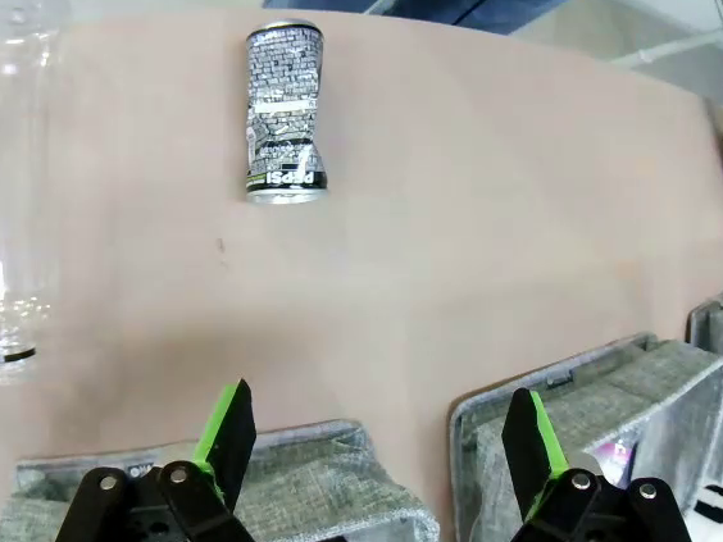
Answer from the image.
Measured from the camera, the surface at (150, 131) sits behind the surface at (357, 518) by 53 millimeters.
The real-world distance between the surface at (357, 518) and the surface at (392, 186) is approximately 236 millimeters.
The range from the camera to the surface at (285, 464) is 297 millimeters.
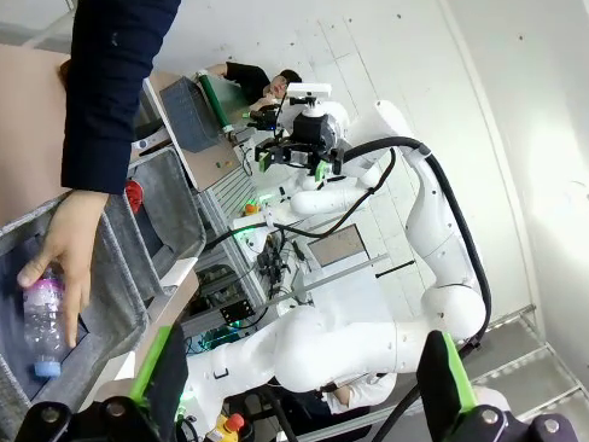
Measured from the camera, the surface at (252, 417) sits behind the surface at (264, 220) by 840 millimeters.
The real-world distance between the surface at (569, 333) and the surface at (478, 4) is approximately 2444 millimeters.
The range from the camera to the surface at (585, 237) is 2252 millimeters.
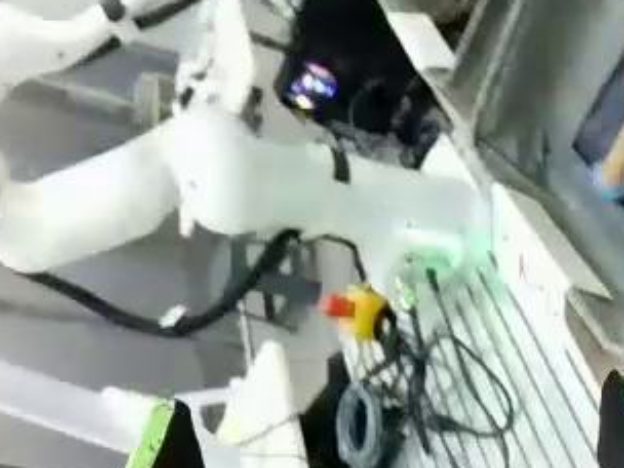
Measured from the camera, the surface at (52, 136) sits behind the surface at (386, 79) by 2187 millimeters.
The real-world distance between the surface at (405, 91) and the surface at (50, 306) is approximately 1990 millimeters.
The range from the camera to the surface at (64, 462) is 2897 millimeters.
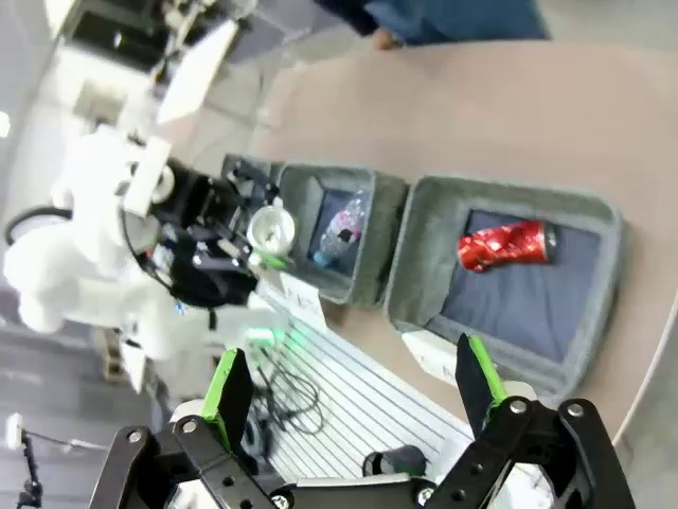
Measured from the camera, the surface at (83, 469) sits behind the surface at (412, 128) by 1772 millimeters.
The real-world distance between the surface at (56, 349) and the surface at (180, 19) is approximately 4308 millimeters.
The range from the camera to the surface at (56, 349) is 3792 millimeters.
